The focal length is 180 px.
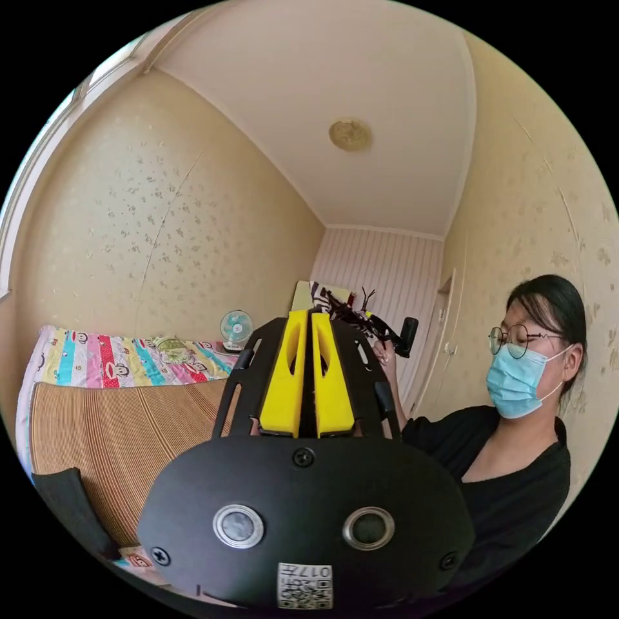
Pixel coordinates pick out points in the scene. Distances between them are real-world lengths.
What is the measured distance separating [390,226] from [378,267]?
32.17 inches

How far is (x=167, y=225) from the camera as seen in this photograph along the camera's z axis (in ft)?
4.183

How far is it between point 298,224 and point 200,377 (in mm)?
2669

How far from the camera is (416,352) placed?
240.7cm

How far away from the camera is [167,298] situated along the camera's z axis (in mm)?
1468

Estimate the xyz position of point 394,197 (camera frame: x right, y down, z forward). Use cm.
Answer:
(116.5, -170.0, 211.8)

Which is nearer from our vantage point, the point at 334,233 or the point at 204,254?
the point at 204,254

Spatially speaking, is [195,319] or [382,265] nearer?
[195,319]

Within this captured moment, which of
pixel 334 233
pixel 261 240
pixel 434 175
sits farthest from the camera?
pixel 334 233

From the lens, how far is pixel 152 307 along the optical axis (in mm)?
1347

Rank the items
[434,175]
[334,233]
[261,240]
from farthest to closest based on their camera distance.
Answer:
[334,233], [261,240], [434,175]

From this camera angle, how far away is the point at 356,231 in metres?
3.176

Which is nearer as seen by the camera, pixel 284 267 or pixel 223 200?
pixel 223 200

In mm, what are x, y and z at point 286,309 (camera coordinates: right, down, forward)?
(-437, -113, 2987)

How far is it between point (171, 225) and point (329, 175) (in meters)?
2.110

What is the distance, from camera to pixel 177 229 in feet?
4.516

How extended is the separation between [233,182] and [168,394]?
7.335ft

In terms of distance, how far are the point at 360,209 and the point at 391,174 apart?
0.968m

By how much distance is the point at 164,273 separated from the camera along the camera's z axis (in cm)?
139.0

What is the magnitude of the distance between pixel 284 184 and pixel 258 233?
3.139 feet

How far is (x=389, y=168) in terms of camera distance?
1.650 metres

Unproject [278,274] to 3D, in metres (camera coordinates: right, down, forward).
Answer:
(-0.529, -0.644, 2.694)

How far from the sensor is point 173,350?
4.179 ft
